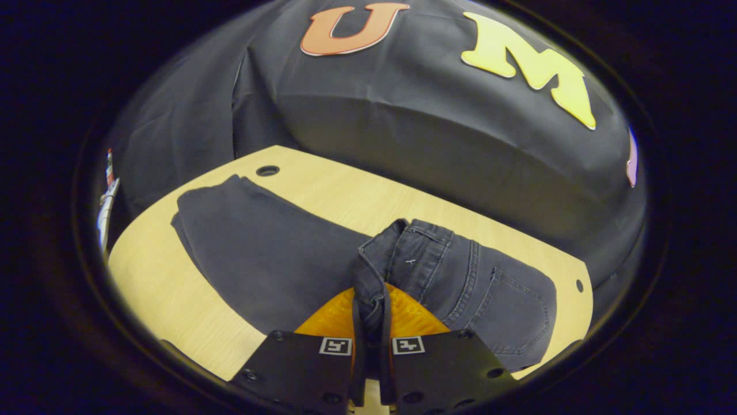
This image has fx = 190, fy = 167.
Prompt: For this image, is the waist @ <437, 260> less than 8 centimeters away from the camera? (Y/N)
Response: N

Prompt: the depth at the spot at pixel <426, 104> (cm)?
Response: About 29.8 centimeters

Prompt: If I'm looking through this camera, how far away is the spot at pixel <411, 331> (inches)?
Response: About 3.0 inches

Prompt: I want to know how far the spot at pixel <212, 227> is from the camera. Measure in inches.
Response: About 7.2 inches

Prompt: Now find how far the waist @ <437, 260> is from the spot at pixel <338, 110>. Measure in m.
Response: About 0.406 meters

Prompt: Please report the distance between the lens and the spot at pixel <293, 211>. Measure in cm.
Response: About 24.9 centimeters

